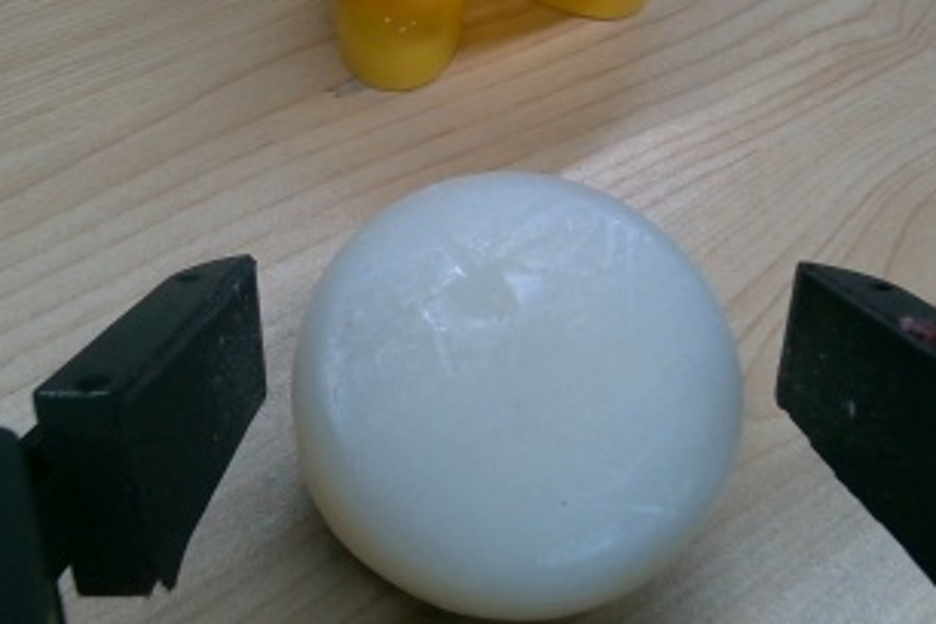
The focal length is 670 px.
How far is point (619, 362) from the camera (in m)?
0.091
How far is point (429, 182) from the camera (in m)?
0.149
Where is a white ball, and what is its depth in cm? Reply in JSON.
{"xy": [515, 365], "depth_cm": 9.0}
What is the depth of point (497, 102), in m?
0.162
